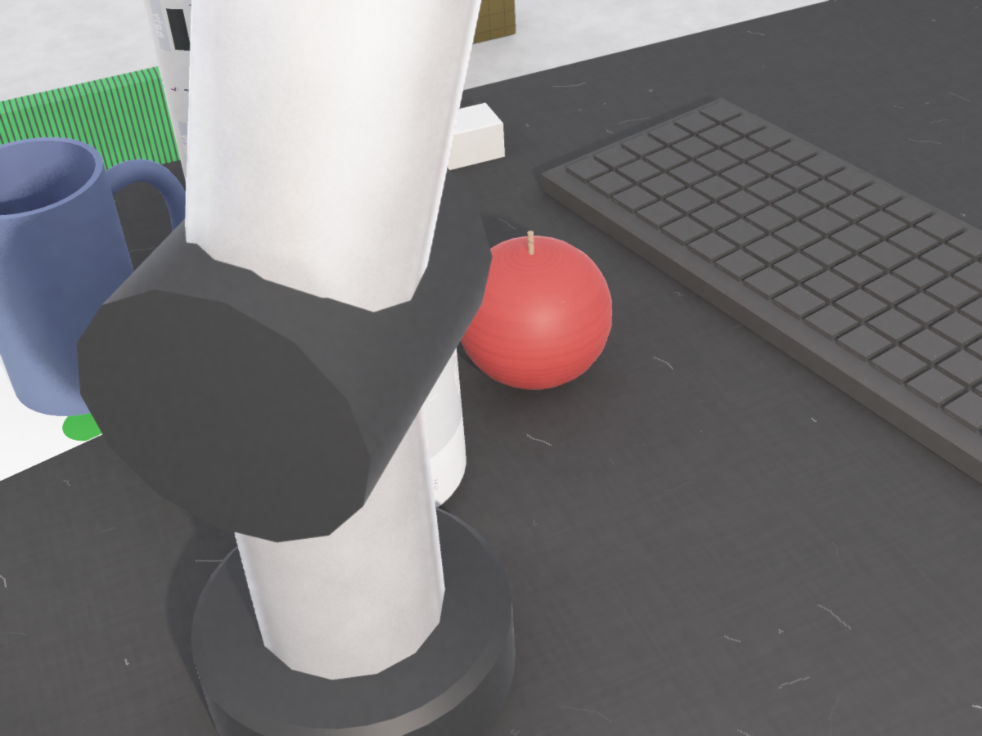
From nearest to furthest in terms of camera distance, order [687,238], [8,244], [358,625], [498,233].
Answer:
[358,625]
[8,244]
[687,238]
[498,233]

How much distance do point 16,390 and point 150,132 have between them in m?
1.65

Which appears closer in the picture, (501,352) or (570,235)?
(501,352)

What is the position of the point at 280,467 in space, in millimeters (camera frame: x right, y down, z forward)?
(-53, 25, 320)

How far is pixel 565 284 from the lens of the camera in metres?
0.52

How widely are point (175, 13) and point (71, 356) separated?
186mm

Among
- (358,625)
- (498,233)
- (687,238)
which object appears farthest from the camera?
(498,233)

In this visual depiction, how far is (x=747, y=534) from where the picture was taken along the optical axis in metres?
0.48

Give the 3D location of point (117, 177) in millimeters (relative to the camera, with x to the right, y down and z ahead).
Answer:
(-161, -82, 546)

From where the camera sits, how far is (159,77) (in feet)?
6.80

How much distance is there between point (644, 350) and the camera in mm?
575

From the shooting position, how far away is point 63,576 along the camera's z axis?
0.49 meters

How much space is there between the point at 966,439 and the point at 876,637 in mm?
100

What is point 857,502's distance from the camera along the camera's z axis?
1.623ft

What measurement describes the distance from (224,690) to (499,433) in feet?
0.59

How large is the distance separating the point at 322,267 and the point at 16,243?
0.839ft

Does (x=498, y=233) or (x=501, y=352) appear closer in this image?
(x=501, y=352)

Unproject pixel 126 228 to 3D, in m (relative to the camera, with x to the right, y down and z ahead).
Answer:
(-0.195, -0.075, 0.678)

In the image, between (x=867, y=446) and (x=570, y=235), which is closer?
(x=867, y=446)

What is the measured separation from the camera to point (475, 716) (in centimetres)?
40.7

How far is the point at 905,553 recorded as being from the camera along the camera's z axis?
0.47 metres

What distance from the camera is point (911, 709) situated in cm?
42.1

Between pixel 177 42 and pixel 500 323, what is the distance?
239 mm
